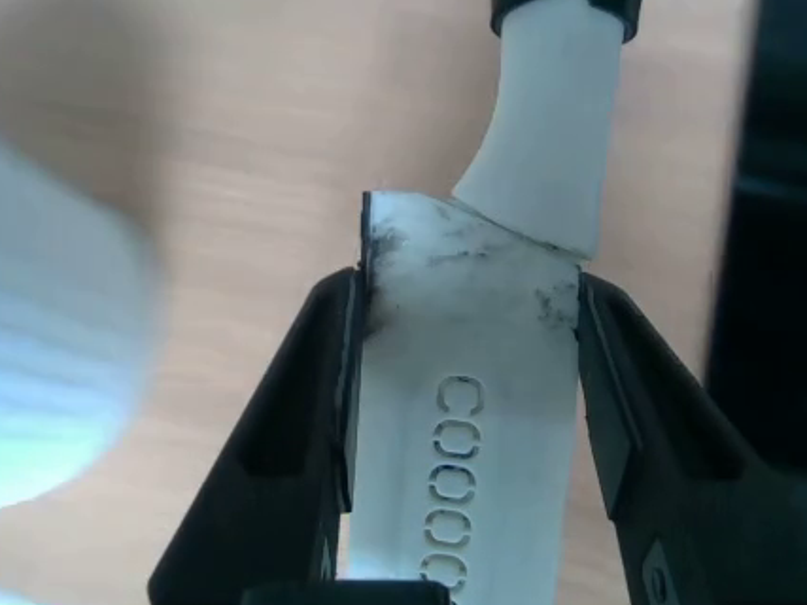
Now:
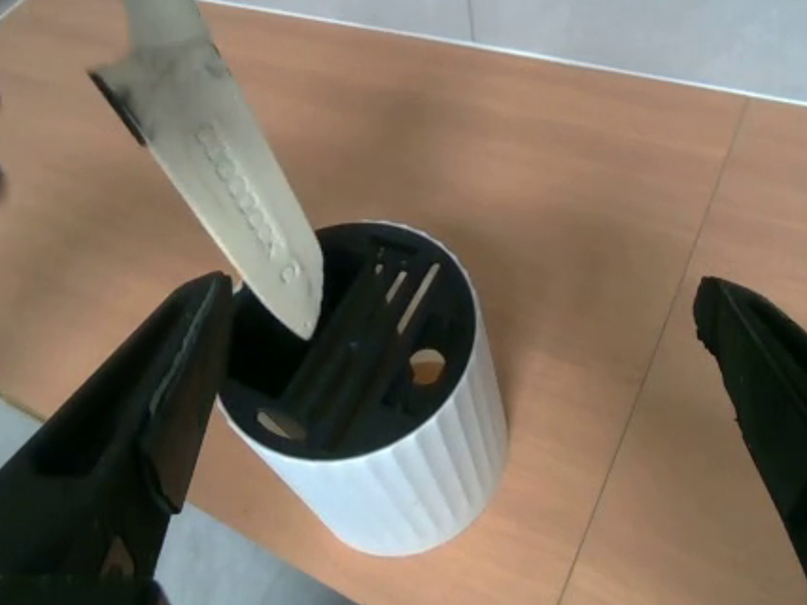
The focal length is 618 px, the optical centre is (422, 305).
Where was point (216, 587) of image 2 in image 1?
hidden
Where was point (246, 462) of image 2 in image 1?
out of view
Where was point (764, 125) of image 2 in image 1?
out of view
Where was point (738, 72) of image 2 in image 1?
out of view
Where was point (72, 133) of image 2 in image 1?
out of view
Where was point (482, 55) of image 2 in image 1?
out of view
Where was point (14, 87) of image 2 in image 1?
out of view
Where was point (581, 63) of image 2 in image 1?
out of view
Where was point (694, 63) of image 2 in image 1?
out of view
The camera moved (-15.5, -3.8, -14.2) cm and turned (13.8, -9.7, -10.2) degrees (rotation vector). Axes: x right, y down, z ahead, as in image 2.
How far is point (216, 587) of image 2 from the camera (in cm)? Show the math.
Match in image 1: hidden, so can't triangulate
Depth: about 128.1 cm
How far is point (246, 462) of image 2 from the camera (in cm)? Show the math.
Match in image 1: out of view, so can't triangulate
Depth: about 52.3 cm
